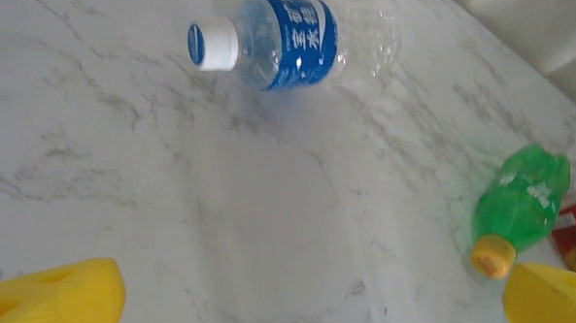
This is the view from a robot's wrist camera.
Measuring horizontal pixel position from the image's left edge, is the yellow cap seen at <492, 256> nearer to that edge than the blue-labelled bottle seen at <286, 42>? no
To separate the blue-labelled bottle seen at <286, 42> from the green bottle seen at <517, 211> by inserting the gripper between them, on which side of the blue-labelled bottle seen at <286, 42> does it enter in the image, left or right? right
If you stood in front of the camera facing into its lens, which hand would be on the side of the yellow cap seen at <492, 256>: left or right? left
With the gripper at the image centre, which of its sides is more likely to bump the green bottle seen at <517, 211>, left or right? right
